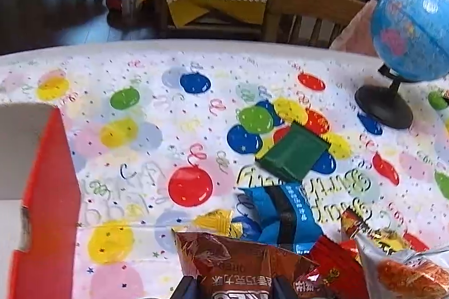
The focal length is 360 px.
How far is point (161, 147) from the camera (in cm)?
36.9
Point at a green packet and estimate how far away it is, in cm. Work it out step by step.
Position in the image: (295, 157)
Edges: (278, 139), (310, 170)
Size in pixels = sqrt((310 - 278)^2 + (170 - 139)^2) = 45 px
Real size ≈ 5.0 cm
Distance = focal length * real size / size in pixels = 360 * 5.0 / 45 = 40.0 cm
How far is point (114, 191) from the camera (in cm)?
32.2
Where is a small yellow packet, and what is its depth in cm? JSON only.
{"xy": [214, 222], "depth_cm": 27.3}
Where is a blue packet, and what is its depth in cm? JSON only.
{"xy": [280, 216], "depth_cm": 29.0}
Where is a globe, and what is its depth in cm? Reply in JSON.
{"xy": [412, 41], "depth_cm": 35.3}
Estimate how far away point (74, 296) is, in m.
0.25
